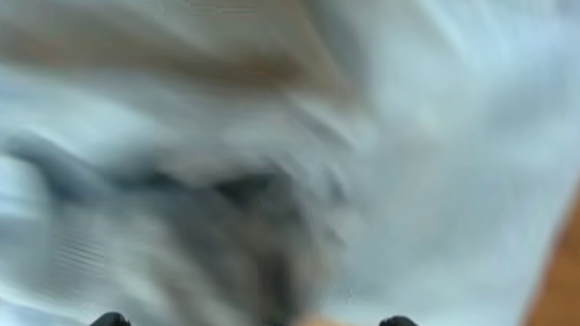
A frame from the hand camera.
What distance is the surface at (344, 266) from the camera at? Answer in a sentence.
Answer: The distance from the camera to the surface at (344, 266) is 0.224 meters.
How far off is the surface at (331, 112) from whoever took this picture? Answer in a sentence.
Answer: The surface at (331, 112) appears at a camera distance of 0.200 meters.
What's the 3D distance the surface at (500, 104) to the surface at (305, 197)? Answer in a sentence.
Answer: The straight-line distance between the surface at (500, 104) and the surface at (305, 197) is 0.082 meters.
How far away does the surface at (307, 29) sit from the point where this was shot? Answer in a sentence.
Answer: In this image, the depth of the surface at (307, 29) is roughly 0.190 meters.
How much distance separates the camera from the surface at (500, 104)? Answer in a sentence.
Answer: The surface at (500, 104) lies at roughly 0.200 meters from the camera.
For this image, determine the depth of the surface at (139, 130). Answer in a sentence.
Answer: In camera coordinates, the surface at (139, 130) has a depth of 0.200 meters.
